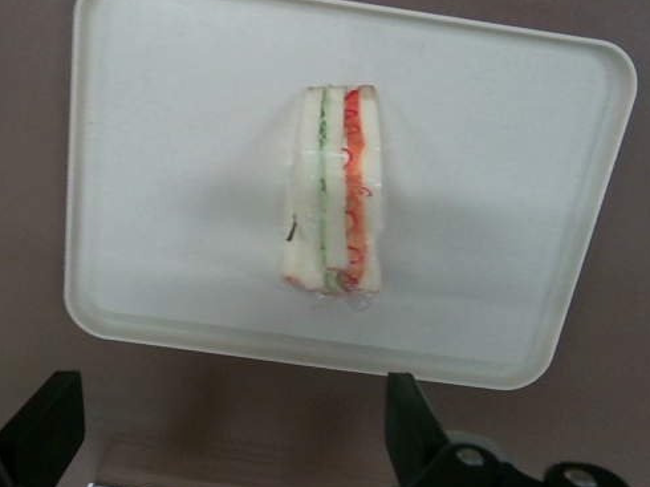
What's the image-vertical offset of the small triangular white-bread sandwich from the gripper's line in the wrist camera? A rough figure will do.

Up: 4 centimeters

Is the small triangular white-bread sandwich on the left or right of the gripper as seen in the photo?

Right

